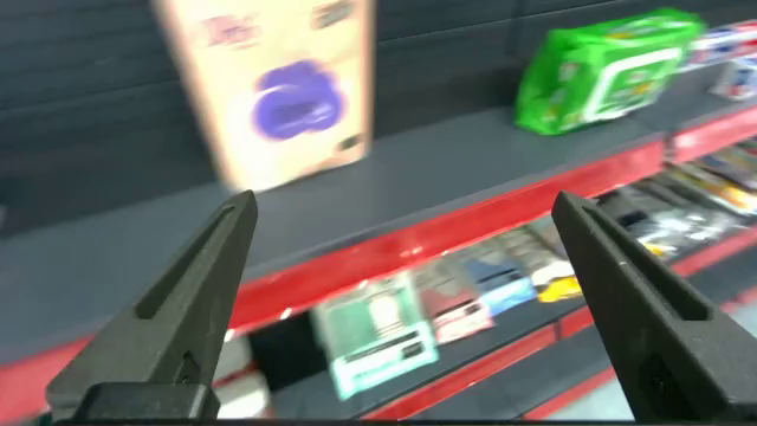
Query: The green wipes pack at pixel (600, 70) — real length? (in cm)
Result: Probably 18.8 centimeters.
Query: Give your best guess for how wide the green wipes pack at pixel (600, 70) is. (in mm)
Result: About 106 millimeters.
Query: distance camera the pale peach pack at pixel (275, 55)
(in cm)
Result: It's about 31.6 centimeters away.
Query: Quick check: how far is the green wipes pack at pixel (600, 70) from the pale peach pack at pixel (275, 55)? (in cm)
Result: Straight line: 32.6 centimeters.
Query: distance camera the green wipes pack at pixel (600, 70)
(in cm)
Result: Estimated at 40.0 centimeters.
